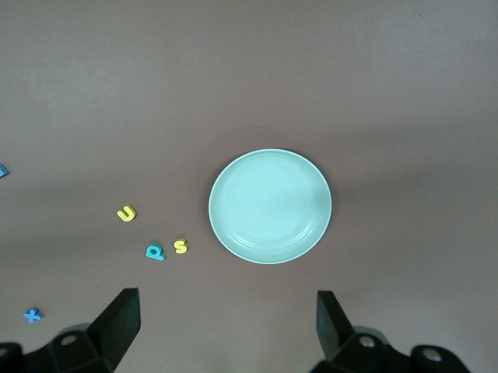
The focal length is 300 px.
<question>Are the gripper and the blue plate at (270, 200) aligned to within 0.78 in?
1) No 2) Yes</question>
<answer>1) No</answer>
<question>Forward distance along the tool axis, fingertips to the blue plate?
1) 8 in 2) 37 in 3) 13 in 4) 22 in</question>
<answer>3) 13 in</answer>
